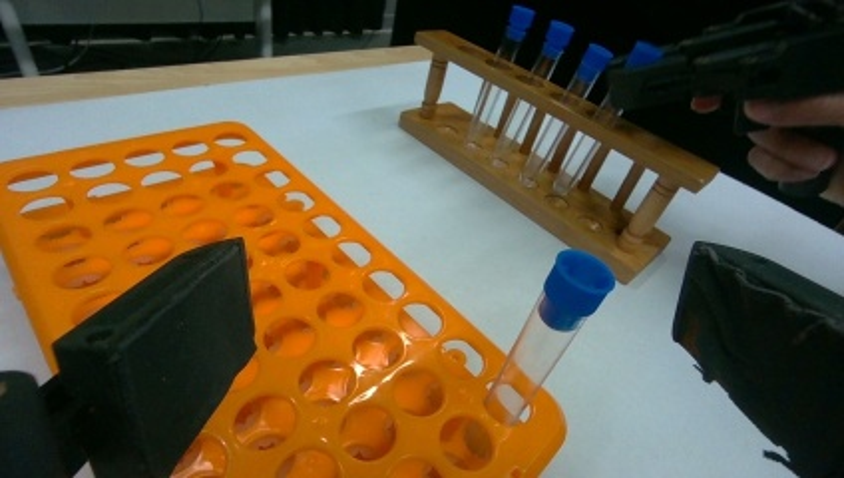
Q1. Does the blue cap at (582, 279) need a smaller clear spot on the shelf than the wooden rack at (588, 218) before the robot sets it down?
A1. yes

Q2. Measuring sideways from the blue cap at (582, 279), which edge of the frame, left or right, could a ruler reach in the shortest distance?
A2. right

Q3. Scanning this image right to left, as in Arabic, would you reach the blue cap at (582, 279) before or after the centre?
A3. before

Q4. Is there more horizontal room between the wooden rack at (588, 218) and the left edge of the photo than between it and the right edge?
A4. yes

